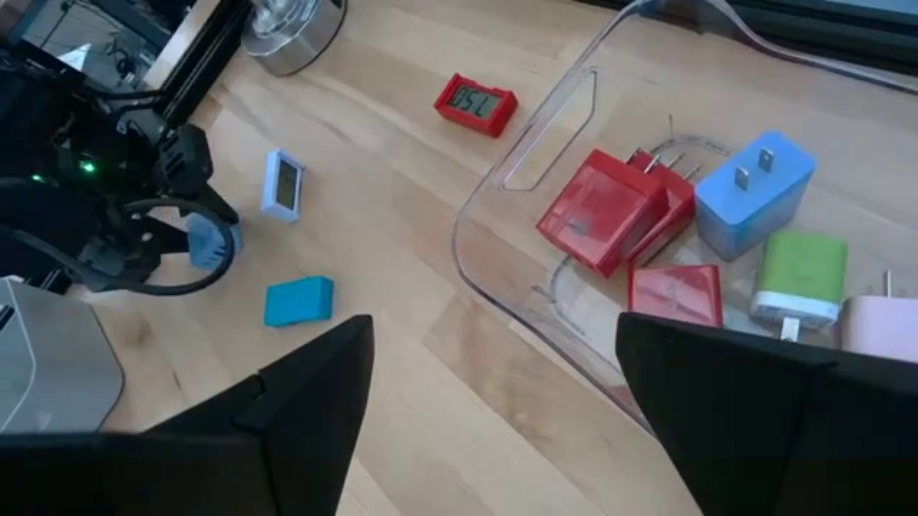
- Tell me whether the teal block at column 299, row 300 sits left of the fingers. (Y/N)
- Y
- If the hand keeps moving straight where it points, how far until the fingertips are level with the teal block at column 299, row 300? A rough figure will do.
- Approximately 250 millimeters.
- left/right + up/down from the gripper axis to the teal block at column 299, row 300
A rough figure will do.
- 141 millimeters to the left, 113 millimeters down.
